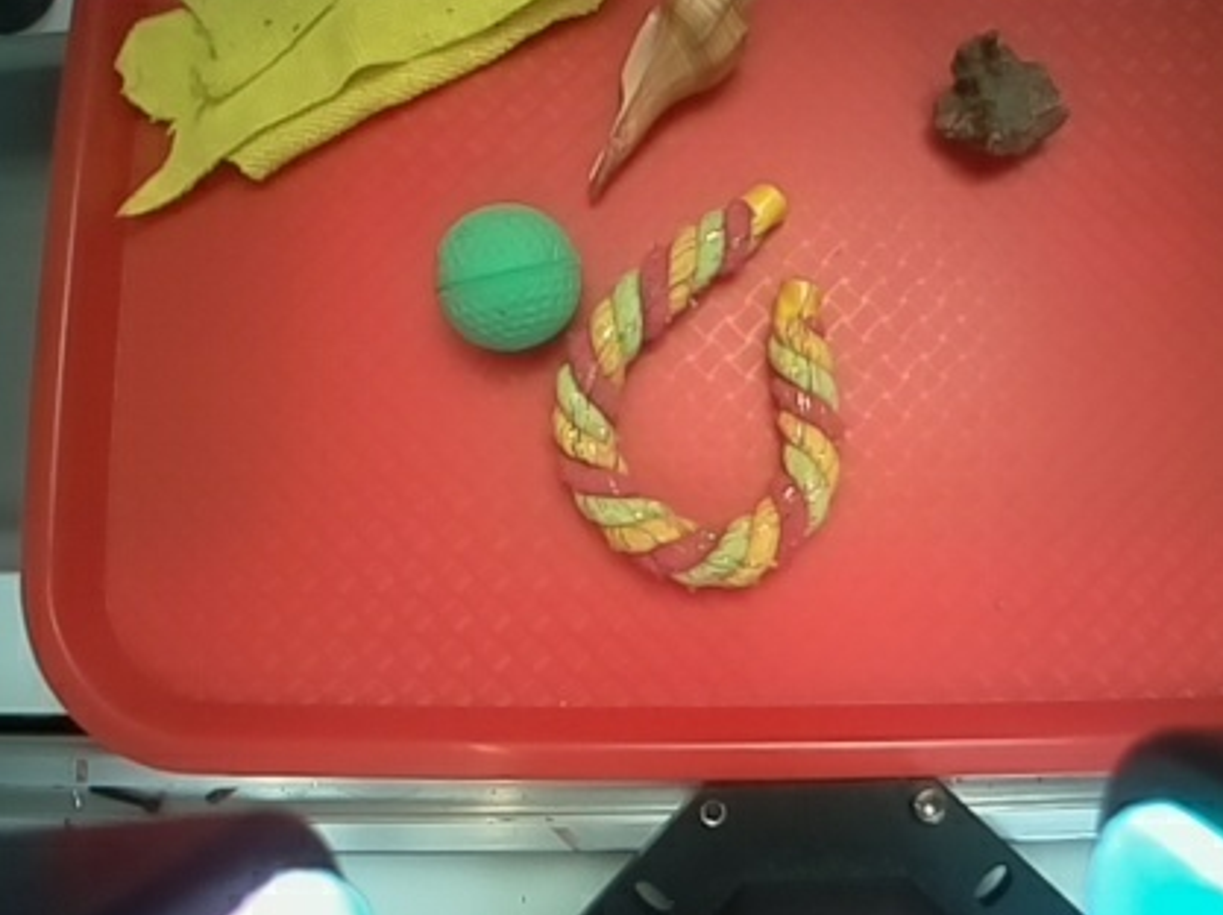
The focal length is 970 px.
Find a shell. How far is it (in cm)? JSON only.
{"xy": [678, 54], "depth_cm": 27.7}
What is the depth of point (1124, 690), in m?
0.29
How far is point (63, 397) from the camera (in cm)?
27.9
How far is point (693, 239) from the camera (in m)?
0.29
